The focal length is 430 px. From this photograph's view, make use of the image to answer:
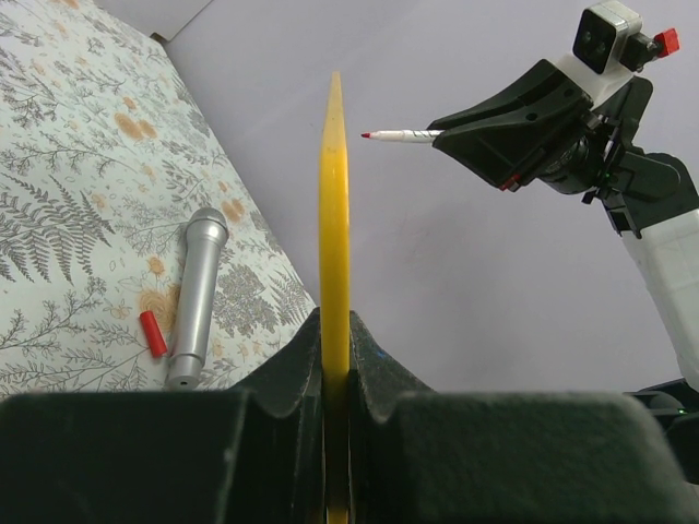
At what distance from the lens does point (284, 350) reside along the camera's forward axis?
10.0 centimetres

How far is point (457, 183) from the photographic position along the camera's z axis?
0.72 meters

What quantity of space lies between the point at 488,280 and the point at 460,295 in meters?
0.05

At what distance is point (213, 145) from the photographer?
73.6cm

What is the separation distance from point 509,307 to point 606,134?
363 millimetres

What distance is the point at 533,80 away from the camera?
36.1cm

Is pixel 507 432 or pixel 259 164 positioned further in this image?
pixel 259 164

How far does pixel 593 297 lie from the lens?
68.5cm

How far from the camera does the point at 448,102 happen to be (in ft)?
2.32

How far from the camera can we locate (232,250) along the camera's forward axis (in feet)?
1.94

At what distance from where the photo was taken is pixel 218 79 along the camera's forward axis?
790 mm

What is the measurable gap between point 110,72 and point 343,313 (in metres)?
0.61

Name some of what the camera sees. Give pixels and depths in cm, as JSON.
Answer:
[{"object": "small red cap", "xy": [153, 334], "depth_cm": 37.0}, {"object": "smooth silver microphone", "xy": [197, 295], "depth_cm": 41.8}]

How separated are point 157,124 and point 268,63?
0.895 feet

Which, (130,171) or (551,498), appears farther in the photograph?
(130,171)

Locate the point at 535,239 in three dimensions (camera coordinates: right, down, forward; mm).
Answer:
(319, -43, 699)

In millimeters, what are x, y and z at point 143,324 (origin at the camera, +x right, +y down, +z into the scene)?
(-173, 51, 373)

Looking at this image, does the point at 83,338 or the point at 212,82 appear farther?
the point at 212,82
